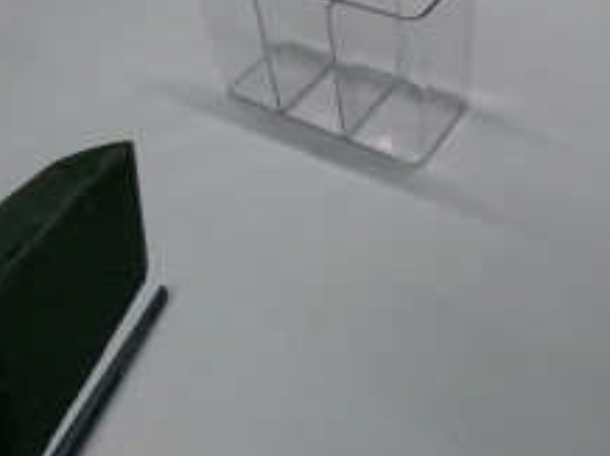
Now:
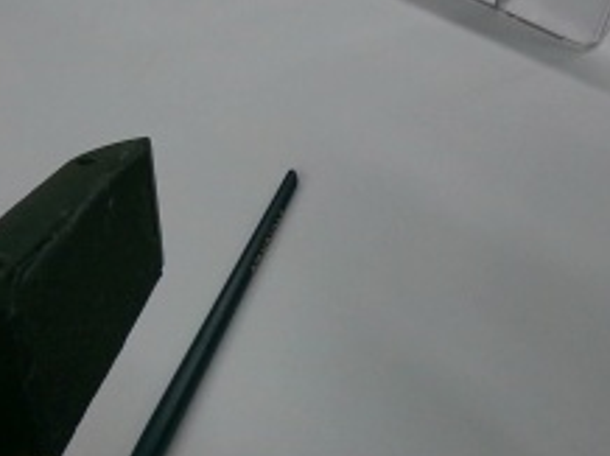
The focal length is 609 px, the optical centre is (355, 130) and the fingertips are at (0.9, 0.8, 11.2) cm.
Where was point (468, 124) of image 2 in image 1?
[315, 237]
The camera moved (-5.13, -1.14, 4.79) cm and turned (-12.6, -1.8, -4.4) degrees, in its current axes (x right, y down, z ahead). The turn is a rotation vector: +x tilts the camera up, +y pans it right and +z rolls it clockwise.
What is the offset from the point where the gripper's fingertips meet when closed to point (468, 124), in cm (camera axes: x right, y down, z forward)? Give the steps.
In image 1: (315, 237)
Lens distortion: small
Without the rotation = (315, 237) rotated by (12.6, 1.8, 4.4) degrees = (332, 99)
Parallax in x = 332 - 468 = -136 px
Pixels from centre = 332 - 355 = -23 px
Depth = (focal length * move right - pixels from centre * move ahead) / parallax = (609 * (-5.13) - (-23) * 4.79) / (-136) = (-3124.17 - (-110.17)) / (-136) = -3014 / (-136) = 22.2 cm
Right of the camera = (x - centre x) * depth / focal length = (468 - 355) * 22.2 / 609 = 4.1 cm
Down from the camera = (y - centre y) * depth / focal length = (124 - 130) * 22.2 / 609 = -0.2 cm
Offset = (right, down, depth) - fingertips = (4.1, -0.2, 22.2) - (0.9, 0.8, 11.2) = (3.2, -1.0, 11.0) cm
Between the fingers? no
